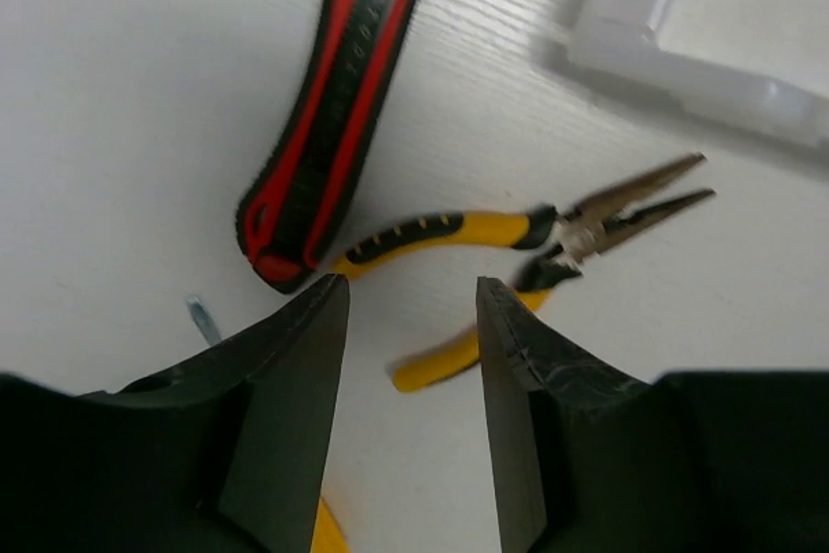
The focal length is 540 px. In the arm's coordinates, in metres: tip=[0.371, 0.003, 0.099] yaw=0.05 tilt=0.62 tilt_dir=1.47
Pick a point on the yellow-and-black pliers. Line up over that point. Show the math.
Yellow-and-black pliers: at (600, 222)
Going straight down, the gripper lands at: (399, 212)
Gap right in the image ≈ 0.085 m
Gap up in the image ≈ -0.004 m
Image right, in the arm's axes = (cos(yaw), sin(yaw)) = (cos(0.05), sin(0.05)) = (0.999, 0.050)
Image up, in the arm's axes = (-sin(yaw), cos(yaw)) = (-0.050, 0.999)
Move = gap right × image right + gap up × image up = 0.085 × (0.999, 0.050) + (-0.004) × (-0.050, 0.999) = (0.085, 0.000) m
Goal = tip + move = (0.371, 0.003) + (0.085, 0.000) = (0.456, 0.003) m
Distance to move = √(0.085² + 0.000²) = 0.085 m
Already lined up (within 0.02 m)? 0.085 ≥ 0.02, so no
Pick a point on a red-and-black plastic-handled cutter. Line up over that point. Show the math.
Red-and-black plastic-handled cutter: at (292, 212)
Going straight down, the gripper lands at: (399, 212)
Gap right in the image ≈ -0.043 m
Gap up in the image ≈ 0.005 m
Image right, in the arm's axes = (cos(yaw), sin(yaw)) = (cos(0.05), sin(0.05)) = (0.999, 0.050)
Image up, in the arm's axes = (-sin(yaw), cos(yaw)) = (-0.050, 0.999)
Move = gap right × image right + gap up × image up = -0.043 × (0.999, 0.050) + 0.005 × (-0.050, 0.999) = (-0.043, 0.003) m
Goal = tip + move = (0.371, 0.003) + (-0.043, 0.003) = (0.328, 0.006) m
Distance to move = √((-0.043)² + 0.003²) = 0.043 m
Already lined up (within 0.02 m)? 0.043 ≥ 0.02, so no
